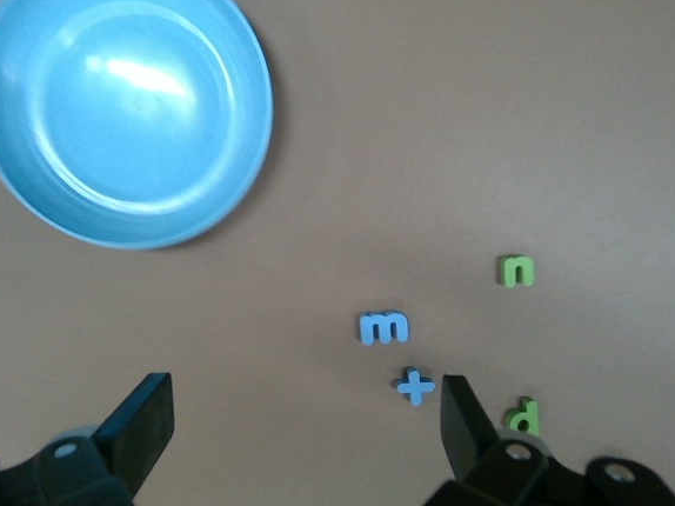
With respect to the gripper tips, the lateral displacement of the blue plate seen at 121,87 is 140 mm to the left.
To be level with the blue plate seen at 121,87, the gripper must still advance 168 mm.
